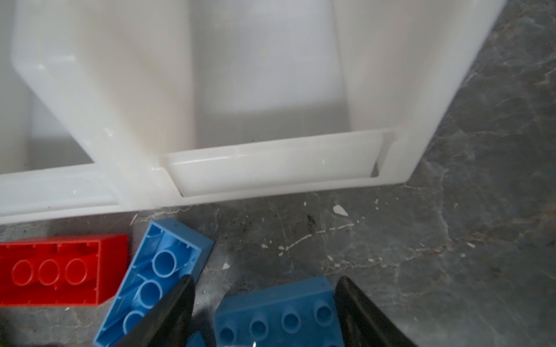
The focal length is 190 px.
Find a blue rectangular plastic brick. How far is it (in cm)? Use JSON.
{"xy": [288, 315], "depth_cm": 8.9}
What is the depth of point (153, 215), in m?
0.127
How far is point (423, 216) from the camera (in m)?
0.116
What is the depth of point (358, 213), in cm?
11.8
